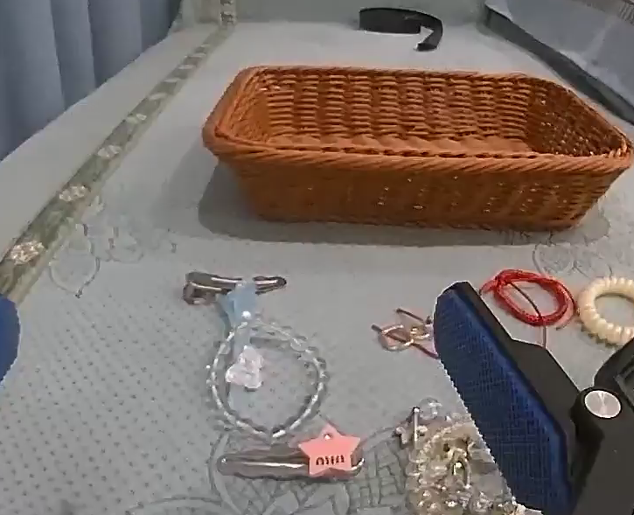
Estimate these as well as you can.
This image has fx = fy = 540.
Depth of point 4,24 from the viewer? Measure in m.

0.564

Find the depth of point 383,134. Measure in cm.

45.9

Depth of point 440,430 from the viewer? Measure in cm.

22.1

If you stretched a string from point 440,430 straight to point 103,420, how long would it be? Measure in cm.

14.4

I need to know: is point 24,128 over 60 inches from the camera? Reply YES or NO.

NO

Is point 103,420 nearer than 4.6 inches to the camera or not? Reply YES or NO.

NO

